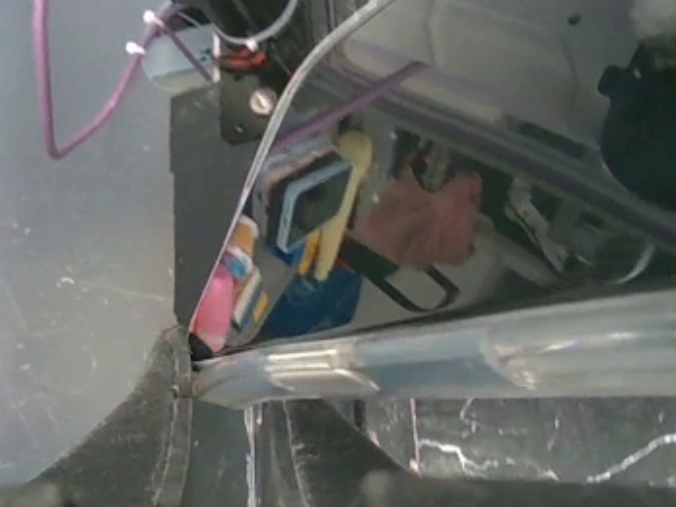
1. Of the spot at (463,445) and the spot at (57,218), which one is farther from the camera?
the spot at (57,218)
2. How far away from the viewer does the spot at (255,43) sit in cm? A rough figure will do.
52 cm
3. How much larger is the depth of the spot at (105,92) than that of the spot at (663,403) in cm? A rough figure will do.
21 cm
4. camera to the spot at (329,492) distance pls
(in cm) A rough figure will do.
8 cm
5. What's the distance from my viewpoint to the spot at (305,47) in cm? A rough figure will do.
53 cm
